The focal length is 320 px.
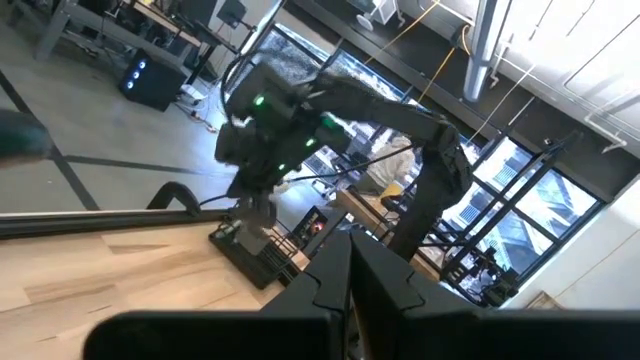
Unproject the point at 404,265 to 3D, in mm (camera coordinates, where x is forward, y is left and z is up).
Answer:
(77, -20, -20)

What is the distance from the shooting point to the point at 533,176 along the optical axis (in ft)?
5.598

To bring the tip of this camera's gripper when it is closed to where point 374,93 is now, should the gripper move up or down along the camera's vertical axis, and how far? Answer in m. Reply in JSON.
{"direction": "up", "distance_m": 0.138}

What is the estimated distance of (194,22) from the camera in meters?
3.800

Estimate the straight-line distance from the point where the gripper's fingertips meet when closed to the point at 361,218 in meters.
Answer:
1.791

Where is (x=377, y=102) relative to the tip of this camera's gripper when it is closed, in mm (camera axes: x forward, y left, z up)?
(325, -64, 127)

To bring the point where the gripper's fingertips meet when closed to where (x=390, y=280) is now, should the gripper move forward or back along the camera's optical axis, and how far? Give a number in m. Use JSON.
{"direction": "back", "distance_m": 0.040}

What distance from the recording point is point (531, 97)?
3.948 metres

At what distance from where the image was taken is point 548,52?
10.307 feet

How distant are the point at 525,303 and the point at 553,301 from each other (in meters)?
0.281

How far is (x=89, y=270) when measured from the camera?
413mm

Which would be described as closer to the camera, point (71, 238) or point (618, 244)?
point (71, 238)

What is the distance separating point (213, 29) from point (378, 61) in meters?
2.236

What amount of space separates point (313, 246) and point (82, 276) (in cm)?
167.5

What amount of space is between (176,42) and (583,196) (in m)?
4.940

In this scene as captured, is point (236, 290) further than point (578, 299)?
No

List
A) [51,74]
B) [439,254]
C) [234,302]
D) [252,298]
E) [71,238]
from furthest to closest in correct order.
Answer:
[51,74] > [439,254] > [252,298] > [234,302] > [71,238]

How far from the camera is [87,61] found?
127.58 inches

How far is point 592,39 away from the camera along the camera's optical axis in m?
2.724

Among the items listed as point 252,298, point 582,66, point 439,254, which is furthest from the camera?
point 582,66

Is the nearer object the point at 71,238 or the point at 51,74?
the point at 71,238

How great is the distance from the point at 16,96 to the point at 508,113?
15.360ft

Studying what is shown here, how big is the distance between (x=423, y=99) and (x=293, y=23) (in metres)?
2.322

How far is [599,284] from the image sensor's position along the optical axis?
11.440 feet

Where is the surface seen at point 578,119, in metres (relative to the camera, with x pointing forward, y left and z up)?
(3.693, -2.957, 0.733)

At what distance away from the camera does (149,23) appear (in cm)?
319.5

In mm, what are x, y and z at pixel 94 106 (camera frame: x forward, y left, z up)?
(2623, 1863, 627)
